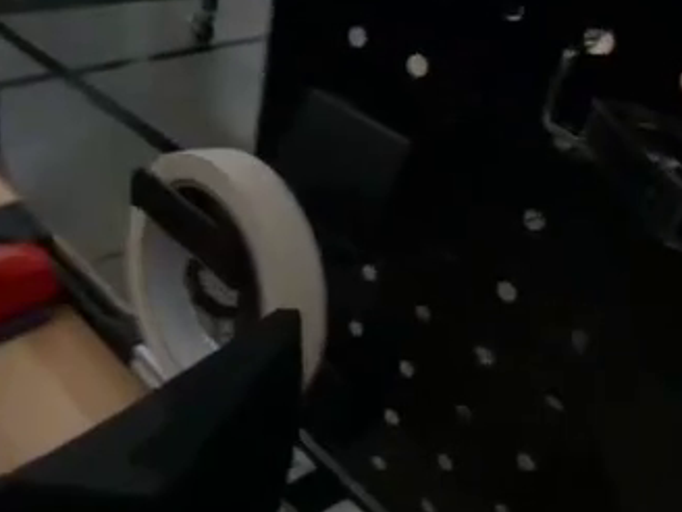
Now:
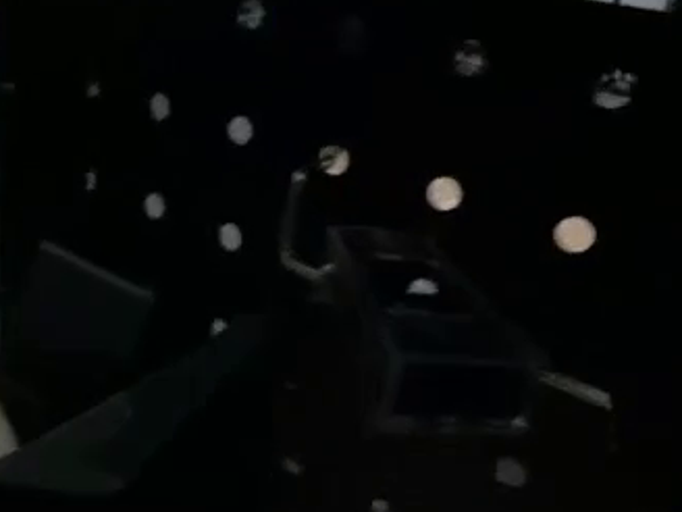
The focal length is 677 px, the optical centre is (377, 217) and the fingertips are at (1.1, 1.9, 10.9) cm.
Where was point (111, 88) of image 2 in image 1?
out of view
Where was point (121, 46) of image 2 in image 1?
out of view
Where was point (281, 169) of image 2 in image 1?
[542, 44]
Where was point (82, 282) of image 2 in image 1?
[342, 124]
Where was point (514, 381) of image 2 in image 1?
out of view
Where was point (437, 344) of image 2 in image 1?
out of view
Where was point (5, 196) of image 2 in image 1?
[277, 46]
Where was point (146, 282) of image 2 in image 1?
[405, 130]
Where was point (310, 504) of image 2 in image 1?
[518, 325]
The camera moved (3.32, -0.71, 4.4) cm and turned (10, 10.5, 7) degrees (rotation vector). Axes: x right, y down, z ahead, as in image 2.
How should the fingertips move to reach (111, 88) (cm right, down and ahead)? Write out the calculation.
In image 1: out of view, so can't triangulate
Depth: about 21.1 cm
Right of the camera = (x - centre x) * depth / focal length = (111 - 377) * 21.1 / 677 = -8.3 cm
Down from the camera = (y - centre y) * depth / focal length = (88 - 217) * 21.1 / 677 = -4.0 cm
From the fingertips = (right, down, depth) - fingertips = (-8.3, -4.0, 21.1) - (1.1, 1.9, 10.9) = (-9.4, -5.9, 10.2) cm
If I closed now, would that point be between the fingertips? no
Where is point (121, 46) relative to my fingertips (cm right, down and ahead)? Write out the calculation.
In image 1: out of view, so can't triangulate
Depth: about 20.5 cm
Right of the camera = (x - centre x) * depth / focal length = (121 - 377) * 20.5 / 677 = -7.8 cm
Down from the camera = (y - centre y) * depth / focal length = (46 - 217) * 20.5 / 677 = -5.2 cm
From the fingertips = (right, down, depth) - fingertips = (-7.8, -5.2, 20.5) - (1.1, 1.9, 10.9) = (-8.9, -7.1, 9.6) cm
If I closed now, would that point be between the fingertips? no
